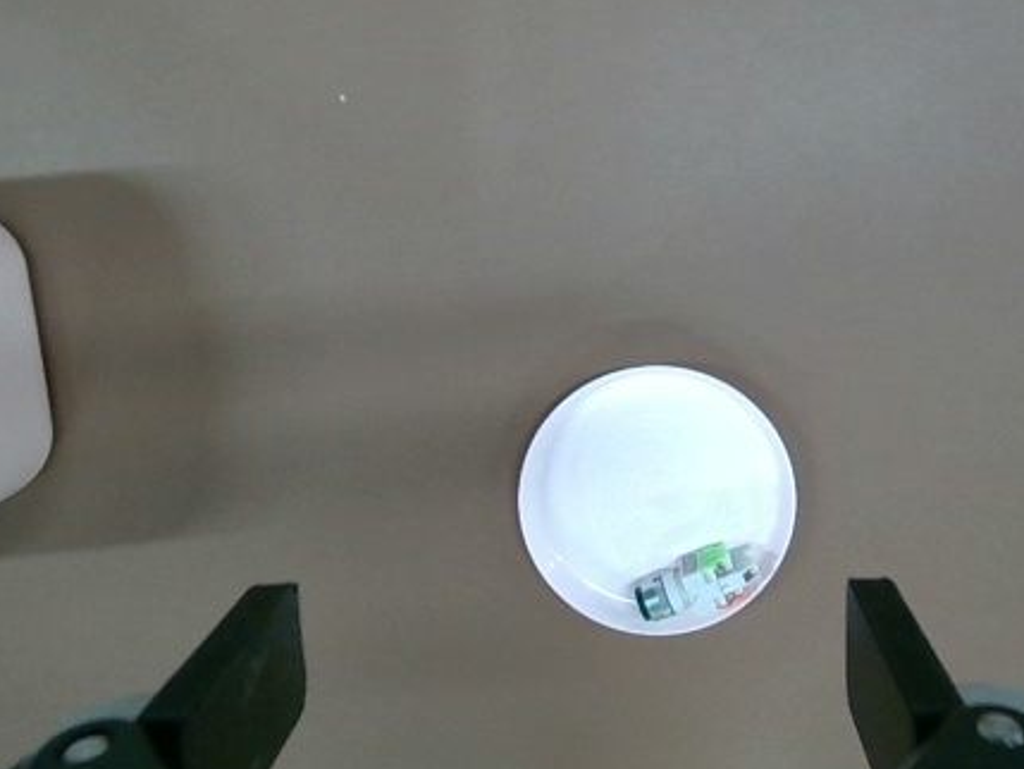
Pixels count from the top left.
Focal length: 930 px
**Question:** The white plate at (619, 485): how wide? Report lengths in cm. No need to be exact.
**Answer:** approximately 19 cm

